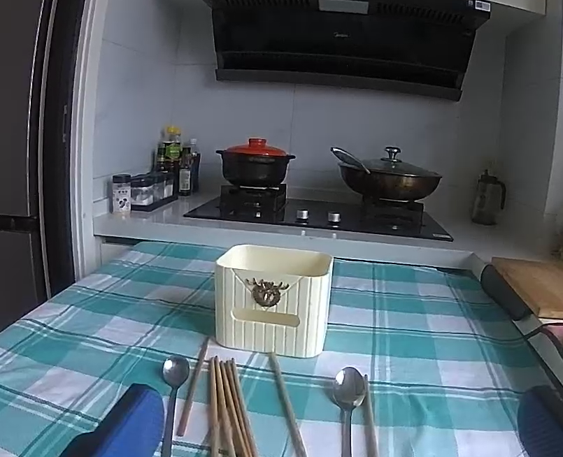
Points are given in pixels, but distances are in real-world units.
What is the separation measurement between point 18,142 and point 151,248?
53.7 cm

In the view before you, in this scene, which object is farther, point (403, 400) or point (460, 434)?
point (403, 400)

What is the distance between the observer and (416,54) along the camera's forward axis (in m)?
1.331

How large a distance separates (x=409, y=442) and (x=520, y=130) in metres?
1.203

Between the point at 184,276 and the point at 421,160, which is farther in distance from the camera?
the point at 421,160

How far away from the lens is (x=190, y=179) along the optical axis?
1.578m

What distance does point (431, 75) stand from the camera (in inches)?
54.27

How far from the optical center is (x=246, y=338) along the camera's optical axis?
609 millimetres

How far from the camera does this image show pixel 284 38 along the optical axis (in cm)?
137.8

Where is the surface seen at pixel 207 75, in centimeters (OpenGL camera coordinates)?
(-30.1, 59.9, -159.7)

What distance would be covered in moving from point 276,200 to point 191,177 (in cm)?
41.6

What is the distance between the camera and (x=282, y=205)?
139.4 centimetres

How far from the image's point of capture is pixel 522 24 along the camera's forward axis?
3.863ft

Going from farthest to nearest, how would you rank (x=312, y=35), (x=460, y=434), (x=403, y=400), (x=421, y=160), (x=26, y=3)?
(x=421, y=160) → (x=312, y=35) → (x=26, y=3) → (x=403, y=400) → (x=460, y=434)

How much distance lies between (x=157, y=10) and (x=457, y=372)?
1.429m

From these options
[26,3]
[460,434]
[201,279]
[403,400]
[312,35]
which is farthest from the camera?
[312,35]

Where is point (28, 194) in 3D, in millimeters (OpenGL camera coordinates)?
(-747, 110, -1103)

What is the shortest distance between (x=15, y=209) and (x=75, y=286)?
0.529m

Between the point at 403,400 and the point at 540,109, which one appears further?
the point at 540,109

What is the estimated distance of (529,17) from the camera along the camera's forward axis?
1.079m

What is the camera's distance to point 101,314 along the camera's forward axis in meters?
0.693

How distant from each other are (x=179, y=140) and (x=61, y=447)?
136.0 centimetres

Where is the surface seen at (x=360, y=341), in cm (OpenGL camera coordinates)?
(12.3, -17.9, -65.7)
